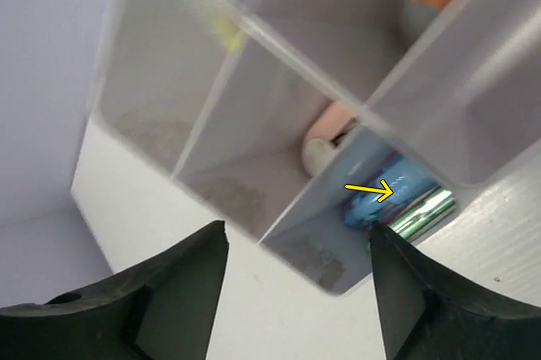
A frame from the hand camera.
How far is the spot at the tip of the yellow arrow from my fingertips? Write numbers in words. eight centimetres
